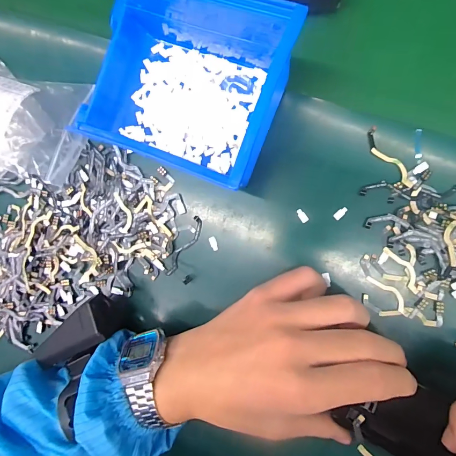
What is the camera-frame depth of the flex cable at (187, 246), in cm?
26.2
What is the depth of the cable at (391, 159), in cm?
22.9
